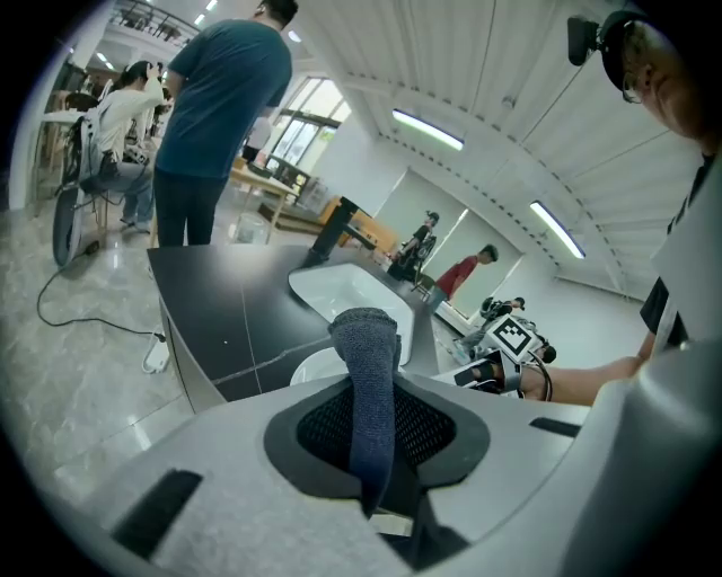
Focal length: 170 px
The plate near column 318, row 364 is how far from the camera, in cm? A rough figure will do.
Estimated at 19cm.
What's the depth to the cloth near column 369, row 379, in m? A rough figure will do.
Depth: 0.09m.
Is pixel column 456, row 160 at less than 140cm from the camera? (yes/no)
no
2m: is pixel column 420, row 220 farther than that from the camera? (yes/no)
yes
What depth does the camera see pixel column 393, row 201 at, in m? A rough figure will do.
Roughly 4.05m from the viewpoint.
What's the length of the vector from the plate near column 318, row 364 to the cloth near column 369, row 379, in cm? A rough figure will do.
Looks like 12cm.
